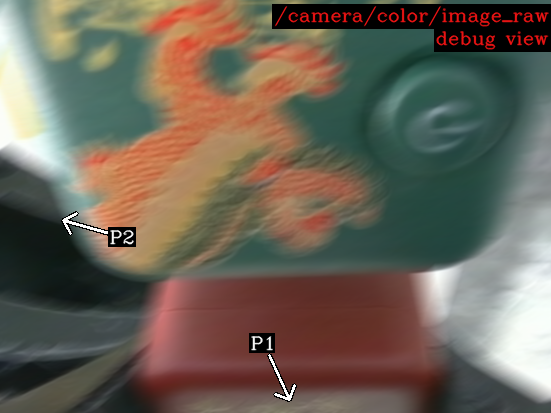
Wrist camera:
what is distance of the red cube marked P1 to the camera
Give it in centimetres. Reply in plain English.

It's about 9.7 cm away.

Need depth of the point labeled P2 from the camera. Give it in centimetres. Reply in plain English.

Looks like 20.0 cm.

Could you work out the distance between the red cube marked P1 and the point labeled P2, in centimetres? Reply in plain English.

Around 13.1 cm, point to point.

